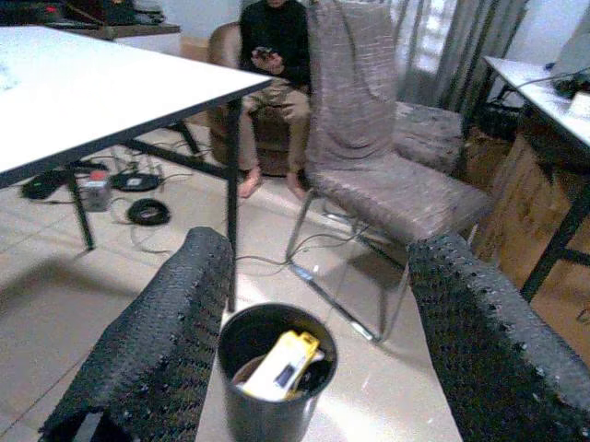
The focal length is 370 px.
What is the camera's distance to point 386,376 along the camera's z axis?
102.2 centimetres

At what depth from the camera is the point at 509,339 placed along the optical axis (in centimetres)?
6.2

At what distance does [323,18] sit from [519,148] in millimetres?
817

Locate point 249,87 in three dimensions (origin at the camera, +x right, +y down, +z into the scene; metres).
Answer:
(-0.086, -0.258, 0.760)

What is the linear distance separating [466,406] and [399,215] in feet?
2.975

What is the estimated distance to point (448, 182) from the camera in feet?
3.709

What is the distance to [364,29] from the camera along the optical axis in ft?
3.624

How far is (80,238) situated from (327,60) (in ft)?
3.534

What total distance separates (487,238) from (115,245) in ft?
4.366

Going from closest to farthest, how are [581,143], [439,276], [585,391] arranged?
[585,391]
[439,276]
[581,143]

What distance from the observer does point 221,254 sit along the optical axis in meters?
0.096

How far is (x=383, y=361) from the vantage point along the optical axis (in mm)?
1061

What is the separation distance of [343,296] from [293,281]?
0.179 metres

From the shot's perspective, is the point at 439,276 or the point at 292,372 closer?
the point at 439,276

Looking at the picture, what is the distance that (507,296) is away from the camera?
0.069m

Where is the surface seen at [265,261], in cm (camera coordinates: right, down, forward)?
(-9.6, 16.7, 138.6)

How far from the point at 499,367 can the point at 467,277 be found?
0.018 m

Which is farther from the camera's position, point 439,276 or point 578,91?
point 578,91

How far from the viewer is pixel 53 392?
89.7cm

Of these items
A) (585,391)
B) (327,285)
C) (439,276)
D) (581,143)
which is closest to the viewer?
(585,391)

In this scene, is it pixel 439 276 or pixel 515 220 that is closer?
pixel 439 276

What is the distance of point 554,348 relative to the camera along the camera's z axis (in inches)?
2.31

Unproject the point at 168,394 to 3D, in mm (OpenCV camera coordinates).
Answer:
(-20, 29, 61)
